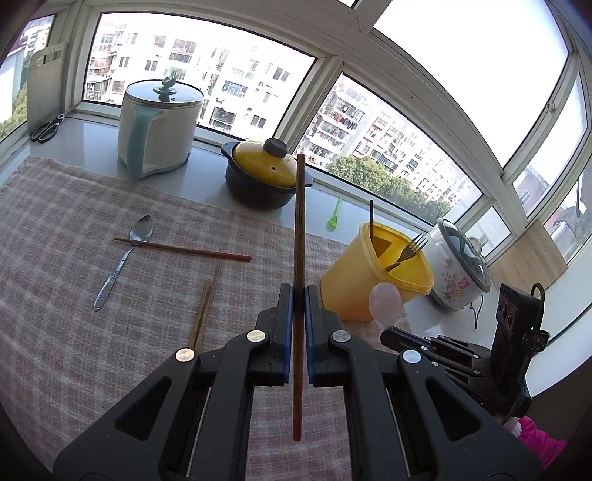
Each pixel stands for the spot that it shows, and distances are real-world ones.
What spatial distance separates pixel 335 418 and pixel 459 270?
1.480 ft

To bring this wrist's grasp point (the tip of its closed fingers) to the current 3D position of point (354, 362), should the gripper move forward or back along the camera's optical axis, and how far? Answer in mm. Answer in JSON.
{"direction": "back", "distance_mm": 66}

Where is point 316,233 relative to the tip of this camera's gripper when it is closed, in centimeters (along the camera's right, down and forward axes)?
(4.2, -3.6, 36.2)

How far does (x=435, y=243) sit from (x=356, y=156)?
33.7 centimetres

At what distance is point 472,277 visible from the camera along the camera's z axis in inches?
17.19

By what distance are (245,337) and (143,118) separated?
0.355 metres

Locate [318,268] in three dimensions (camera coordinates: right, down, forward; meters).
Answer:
(0.040, 0.064, 0.418)

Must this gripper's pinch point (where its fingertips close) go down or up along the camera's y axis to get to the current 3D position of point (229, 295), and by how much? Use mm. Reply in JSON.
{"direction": "down", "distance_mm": 51}

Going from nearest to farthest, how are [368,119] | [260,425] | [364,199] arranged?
[260,425]
[368,119]
[364,199]

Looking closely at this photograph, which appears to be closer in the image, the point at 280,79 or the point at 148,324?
the point at 148,324

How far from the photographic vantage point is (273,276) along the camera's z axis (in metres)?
0.359

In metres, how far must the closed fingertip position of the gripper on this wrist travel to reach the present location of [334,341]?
0.057

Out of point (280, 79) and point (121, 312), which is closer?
point (121, 312)

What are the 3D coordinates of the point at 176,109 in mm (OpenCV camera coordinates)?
(-201, -207, 300)

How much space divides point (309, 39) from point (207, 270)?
0.481m

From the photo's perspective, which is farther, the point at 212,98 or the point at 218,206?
the point at 212,98

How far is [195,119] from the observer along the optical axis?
369 millimetres

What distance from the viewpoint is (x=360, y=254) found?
0.298 meters

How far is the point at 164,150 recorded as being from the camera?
0.342 metres

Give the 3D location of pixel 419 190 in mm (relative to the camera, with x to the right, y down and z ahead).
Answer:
(453, -161, 753)

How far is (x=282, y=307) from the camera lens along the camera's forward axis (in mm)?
96

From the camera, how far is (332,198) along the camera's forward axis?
646mm

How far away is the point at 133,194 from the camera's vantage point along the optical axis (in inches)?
12.50

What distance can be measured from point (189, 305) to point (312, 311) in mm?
228

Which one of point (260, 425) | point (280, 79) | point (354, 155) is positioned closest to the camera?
point (260, 425)

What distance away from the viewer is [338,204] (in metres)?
0.633

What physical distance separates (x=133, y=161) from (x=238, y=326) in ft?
0.999
